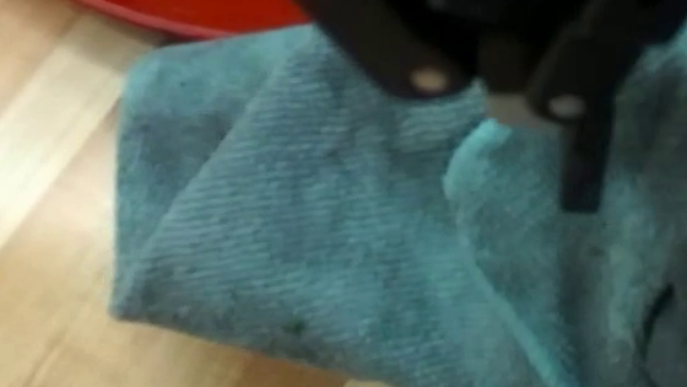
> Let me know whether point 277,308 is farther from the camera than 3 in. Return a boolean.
true
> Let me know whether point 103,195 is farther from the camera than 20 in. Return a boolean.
false
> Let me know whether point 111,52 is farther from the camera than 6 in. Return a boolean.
true
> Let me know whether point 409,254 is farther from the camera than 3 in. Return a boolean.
true
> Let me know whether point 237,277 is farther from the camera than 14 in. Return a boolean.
false
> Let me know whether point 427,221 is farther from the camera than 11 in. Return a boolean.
false
